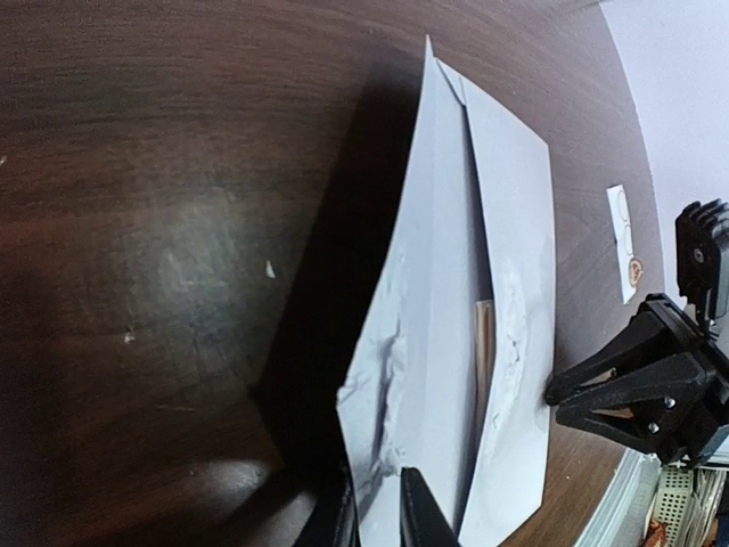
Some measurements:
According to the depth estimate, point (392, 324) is 11.4 cm from the camera.
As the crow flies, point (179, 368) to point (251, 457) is 3.0 cm.
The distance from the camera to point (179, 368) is 7.9 cm.
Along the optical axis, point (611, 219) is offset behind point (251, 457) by 21.8 cm.
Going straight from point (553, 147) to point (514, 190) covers 8.7 cm.
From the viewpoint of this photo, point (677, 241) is 15.3 cm away.
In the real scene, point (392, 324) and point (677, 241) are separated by 15.7 cm, point to point.
